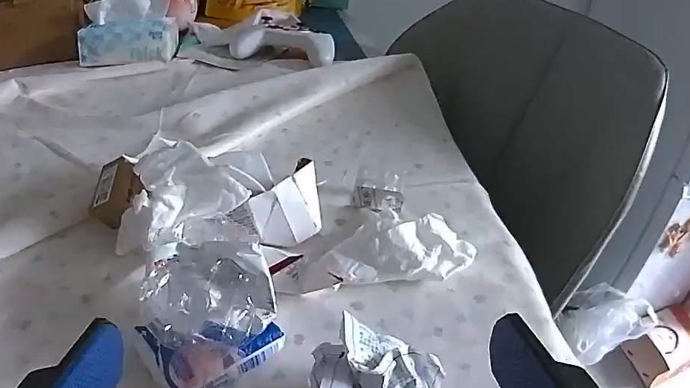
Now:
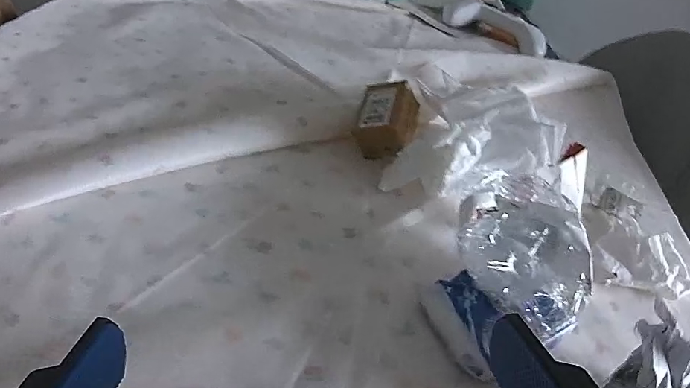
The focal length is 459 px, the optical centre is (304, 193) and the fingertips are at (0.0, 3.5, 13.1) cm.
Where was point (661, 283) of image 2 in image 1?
[415, 269]
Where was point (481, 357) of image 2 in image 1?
[167, 383]
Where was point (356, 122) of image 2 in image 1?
[92, 203]
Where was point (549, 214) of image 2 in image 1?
[224, 248]
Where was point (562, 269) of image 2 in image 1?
[237, 296]
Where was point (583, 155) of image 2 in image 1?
[308, 169]
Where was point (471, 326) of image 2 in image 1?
[160, 360]
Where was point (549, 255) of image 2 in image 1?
[229, 286]
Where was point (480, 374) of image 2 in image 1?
out of view
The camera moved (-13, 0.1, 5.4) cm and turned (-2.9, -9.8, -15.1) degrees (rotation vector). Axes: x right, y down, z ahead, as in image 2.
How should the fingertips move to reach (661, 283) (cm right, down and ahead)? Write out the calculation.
Same point in image 1: (415, 269)
Lens distortion: too large to triangulate
Depth ≈ 23.6 cm
Right of the camera ≈ 24.2 cm
Down from the camera ≈ 6.1 cm
Offset = (right, down, depth) - fingertips = (24.2, 6.1, 23.6) - (0.0, 3.5, 13.1) = (24.2, 2.6, 10.5) cm
Between the fingers? no
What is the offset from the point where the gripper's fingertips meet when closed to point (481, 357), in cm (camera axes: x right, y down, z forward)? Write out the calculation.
Same point in image 1: (167, 383)
Lens distortion: too large to triangulate
Depth ≈ 17.7 cm
Right of the camera ≈ 7.6 cm
Down from the camera ≈ 7.0 cm
Offset = (right, down, depth) - fingertips = (7.6, 7.0, 17.7) - (0.0, 3.5, 13.1) = (7.6, 3.5, 4.6) cm
Between the fingers? no
